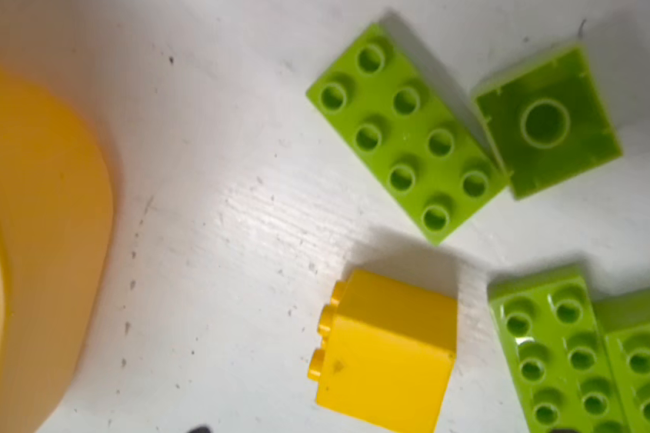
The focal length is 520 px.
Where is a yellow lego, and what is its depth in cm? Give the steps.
Position in the image: (389, 325)
Opposite edges: (318, 332), (450, 373)
Size in the image = sqrt((450 - 318)**2 + (373 - 332)**2) = 138 px
Actual size ~ 4.2 cm
Distance = focal length * actual size / size in the image = 520 * 4.2 / 138 = 15.8 cm
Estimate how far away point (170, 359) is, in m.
0.210
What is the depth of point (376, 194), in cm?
18.1
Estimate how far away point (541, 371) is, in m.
0.173
